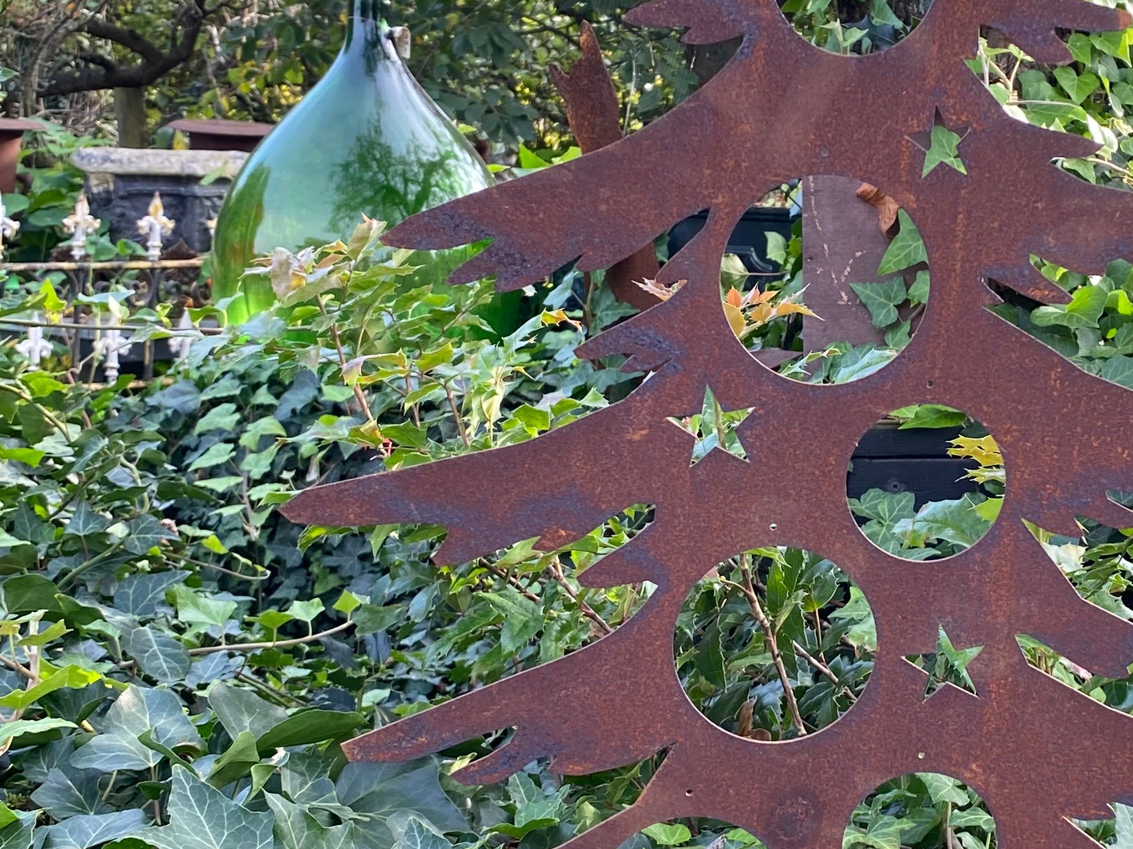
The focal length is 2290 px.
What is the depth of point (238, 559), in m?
1.954
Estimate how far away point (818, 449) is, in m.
1.052
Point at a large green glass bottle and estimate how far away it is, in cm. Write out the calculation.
Position in the image: (341, 159)
Edge pixels: (218, 303), (411, 76)
Apparent size = √((411 - 218)² + (303 - 76)²) = 298 px
True size ≈ 40.7 cm
Depth = focal length · true size / apparent size = 2290 · 40.7 / 298 = 312.8 cm
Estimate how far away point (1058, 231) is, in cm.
104.3
